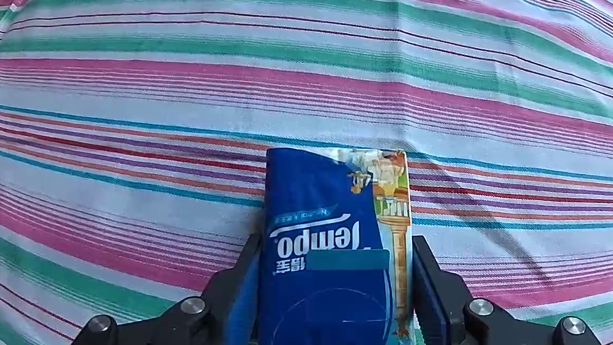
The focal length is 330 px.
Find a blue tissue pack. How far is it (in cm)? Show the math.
Location: (336, 246)
Endpoints: (261, 250), (411, 252)
Apparent size = √((411 - 261)² + (252 - 250)²) = 150 px
Physical size ≈ 5.1 cm
Depth = focal length × physical size / apparent size = 330 × 5.1 / 150 = 11.2 cm
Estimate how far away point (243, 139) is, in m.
0.14
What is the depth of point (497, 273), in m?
0.13
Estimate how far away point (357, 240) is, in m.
0.11
